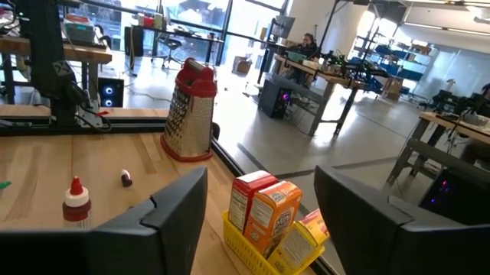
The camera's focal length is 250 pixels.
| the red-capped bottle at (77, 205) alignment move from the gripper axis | Left by 23.7cm and down by 15.2cm. |
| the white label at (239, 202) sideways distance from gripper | Left by 1.8cm. |
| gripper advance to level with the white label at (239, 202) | 24.8cm. |
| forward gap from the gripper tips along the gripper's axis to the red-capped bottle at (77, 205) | 18.5cm. |
